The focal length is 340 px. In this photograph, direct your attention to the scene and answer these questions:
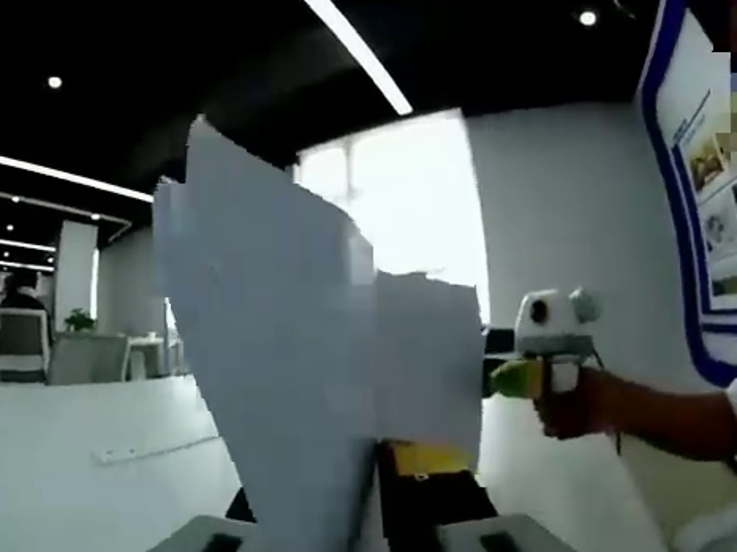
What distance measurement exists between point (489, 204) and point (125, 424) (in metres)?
2.555

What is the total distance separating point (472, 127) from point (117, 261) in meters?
6.366

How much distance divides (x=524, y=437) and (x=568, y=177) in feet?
7.820

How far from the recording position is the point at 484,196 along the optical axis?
2.449 meters

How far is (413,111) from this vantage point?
278.0cm

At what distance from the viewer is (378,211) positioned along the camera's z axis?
9.371 feet

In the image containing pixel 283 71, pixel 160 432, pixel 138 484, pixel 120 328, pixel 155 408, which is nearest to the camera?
pixel 138 484

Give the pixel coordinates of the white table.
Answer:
(7, 475)

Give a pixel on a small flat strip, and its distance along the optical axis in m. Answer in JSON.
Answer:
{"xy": [152, 446], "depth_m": 0.369}

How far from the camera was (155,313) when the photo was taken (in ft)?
13.815

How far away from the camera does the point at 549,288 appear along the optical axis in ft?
7.067

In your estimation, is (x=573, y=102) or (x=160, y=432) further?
(x=573, y=102)

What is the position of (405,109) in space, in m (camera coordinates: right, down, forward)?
(0.314, -1.353, 2.473)

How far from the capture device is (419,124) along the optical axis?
108.88 inches

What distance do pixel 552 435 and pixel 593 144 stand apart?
2.675 meters

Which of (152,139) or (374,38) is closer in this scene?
(374,38)

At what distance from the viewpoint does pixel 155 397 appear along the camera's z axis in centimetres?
66.5

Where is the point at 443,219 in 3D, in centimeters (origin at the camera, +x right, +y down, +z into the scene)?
(60.0, -45.4, 259.0)

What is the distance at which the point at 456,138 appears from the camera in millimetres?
2610
